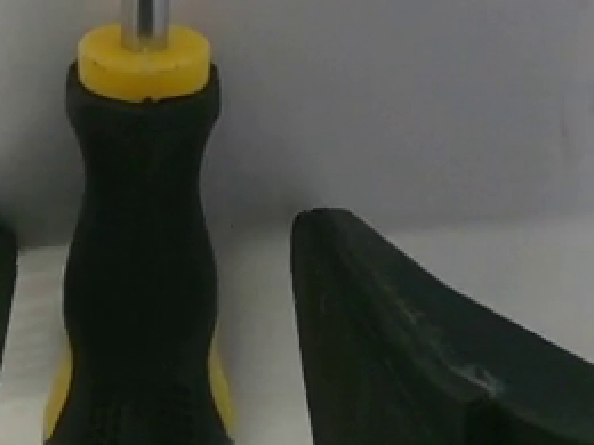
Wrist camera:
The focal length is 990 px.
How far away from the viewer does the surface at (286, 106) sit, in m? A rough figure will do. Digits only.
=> 0.14
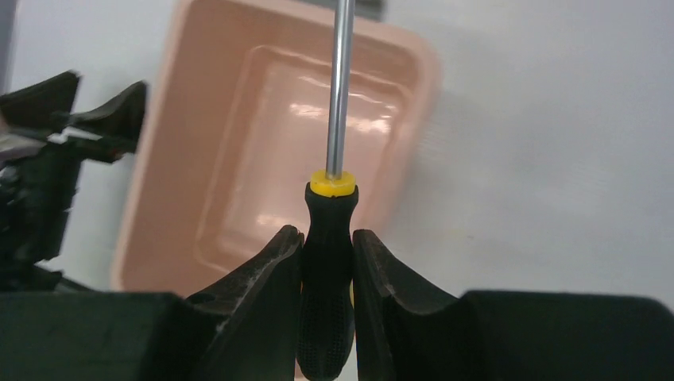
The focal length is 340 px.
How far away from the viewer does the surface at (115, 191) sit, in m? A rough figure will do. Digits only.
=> 0.47
